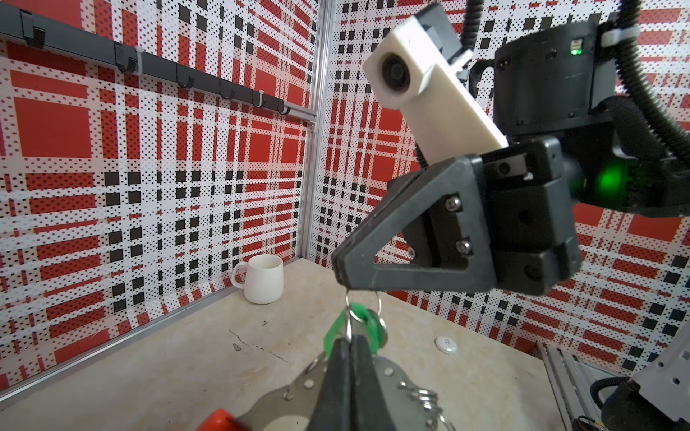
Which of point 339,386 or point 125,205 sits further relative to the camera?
point 125,205

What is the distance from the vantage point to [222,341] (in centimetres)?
47.2

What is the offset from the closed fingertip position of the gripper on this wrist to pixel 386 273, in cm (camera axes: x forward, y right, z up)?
(1.4, 1.7, 2.5)

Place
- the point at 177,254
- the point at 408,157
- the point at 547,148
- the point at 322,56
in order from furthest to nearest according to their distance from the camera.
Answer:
the point at 322,56 > the point at 408,157 > the point at 177,254 > the point at 547,148

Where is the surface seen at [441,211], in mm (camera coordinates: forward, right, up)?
(128, 49, 1)

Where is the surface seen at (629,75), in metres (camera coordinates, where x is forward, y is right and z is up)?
(0.140, 0.163, 0.075)

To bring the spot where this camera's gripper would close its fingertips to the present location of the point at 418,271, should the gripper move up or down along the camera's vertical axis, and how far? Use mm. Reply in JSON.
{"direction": "up", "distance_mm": 25}

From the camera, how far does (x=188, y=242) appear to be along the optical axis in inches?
22.10

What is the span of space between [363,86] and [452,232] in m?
0.70

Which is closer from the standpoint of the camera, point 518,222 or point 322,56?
point 518,222

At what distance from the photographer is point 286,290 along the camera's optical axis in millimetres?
659

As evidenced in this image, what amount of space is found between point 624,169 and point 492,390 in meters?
0.46

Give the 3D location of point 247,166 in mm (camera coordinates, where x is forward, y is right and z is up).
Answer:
(643, -268, 116)

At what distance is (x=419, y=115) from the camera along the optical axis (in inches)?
6.00

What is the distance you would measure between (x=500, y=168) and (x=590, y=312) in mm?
687

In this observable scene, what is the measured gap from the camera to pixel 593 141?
16.4 cm

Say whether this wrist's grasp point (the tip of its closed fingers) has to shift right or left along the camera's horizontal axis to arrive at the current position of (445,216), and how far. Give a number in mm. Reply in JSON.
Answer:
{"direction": "right", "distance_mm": 50}

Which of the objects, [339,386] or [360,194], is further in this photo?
[360,194]

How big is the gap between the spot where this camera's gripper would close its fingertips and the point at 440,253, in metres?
0.07

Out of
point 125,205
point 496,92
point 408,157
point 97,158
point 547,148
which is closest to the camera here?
point 547,148

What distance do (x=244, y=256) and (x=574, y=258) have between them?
0.74m

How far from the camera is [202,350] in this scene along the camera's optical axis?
0.45 meters

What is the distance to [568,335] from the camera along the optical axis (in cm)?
58.5

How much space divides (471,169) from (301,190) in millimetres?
775

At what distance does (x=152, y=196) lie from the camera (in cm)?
47.1

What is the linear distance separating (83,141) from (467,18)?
524 mm

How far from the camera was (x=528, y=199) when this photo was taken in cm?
11.4
